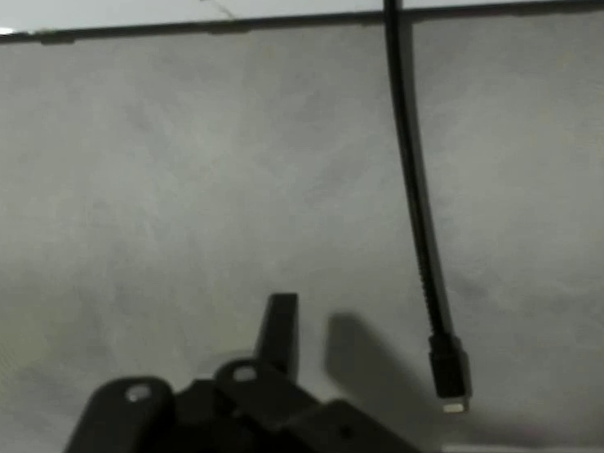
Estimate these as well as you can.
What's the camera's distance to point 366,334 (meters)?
0.184 meters
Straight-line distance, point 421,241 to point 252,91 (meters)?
0.066 meters
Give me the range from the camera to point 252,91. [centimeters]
17.7 centimeters
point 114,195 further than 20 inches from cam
No
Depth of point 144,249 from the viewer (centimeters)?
18.7 centimeters
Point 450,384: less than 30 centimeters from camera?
Yes
